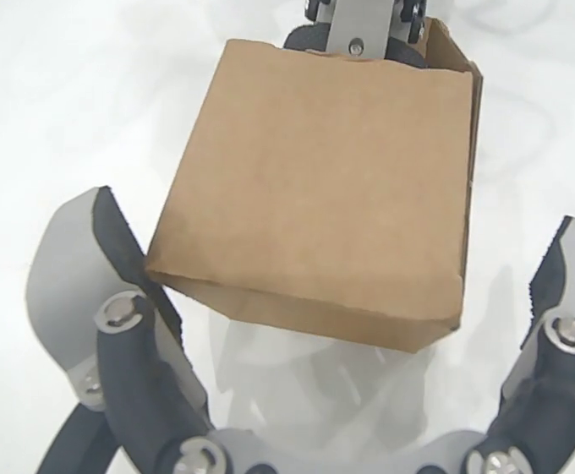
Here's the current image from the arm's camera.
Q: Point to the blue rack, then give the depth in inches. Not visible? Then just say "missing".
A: missing
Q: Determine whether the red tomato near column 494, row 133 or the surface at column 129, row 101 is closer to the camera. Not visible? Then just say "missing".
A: missing
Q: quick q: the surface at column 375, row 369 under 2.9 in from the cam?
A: no
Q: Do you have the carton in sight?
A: yes
